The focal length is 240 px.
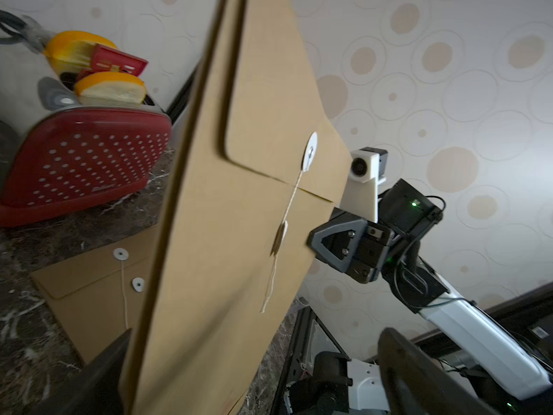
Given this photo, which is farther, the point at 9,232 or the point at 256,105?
the point at 9,232

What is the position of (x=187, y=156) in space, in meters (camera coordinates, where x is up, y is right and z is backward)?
(0.011, -0.021, -0.053)

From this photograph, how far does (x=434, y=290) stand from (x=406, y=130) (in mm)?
412

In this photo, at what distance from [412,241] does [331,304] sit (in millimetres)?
513

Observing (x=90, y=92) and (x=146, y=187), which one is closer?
(x=90, y=92)

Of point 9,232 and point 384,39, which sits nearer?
point 9,232

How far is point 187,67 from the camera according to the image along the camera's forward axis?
0.682m

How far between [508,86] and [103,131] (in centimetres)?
80.5

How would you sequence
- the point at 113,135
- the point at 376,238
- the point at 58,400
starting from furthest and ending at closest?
the point at 113,135 → the point at 376,238 → the point at 58,400

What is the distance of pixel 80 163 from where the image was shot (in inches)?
12.20

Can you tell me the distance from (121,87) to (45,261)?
0.255m

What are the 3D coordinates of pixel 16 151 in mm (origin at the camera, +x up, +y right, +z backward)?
(61, -302, -251)

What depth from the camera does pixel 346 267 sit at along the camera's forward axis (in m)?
0.290

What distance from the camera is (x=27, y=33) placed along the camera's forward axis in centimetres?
26.2

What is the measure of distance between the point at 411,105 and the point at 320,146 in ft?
1.915

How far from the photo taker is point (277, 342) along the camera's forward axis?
58.4 centimetres

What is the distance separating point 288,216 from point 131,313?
1.146 ft

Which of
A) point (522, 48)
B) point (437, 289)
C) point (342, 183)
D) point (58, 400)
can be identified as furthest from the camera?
point (522, 48)

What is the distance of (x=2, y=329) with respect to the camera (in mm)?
248

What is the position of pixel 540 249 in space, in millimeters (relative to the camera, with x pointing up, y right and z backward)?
(-94, 626, -609)

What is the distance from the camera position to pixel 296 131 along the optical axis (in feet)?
0.334

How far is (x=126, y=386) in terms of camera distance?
0.062 metres

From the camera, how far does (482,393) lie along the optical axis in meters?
0.387
